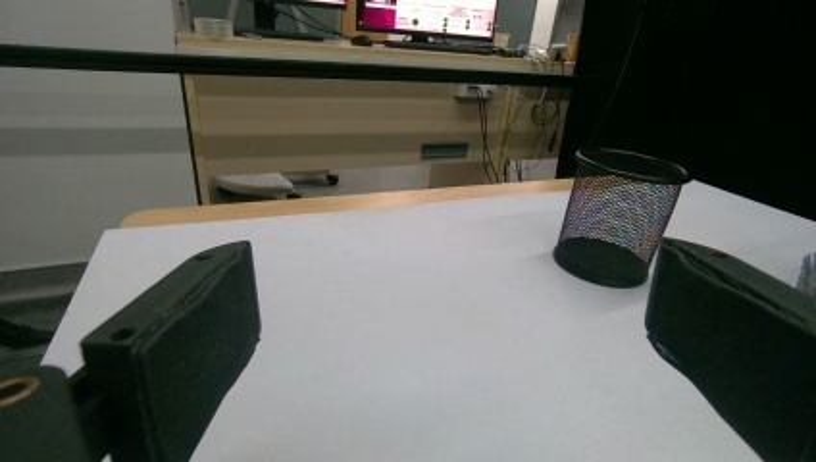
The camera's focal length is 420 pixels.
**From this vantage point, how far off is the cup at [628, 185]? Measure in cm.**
31.8

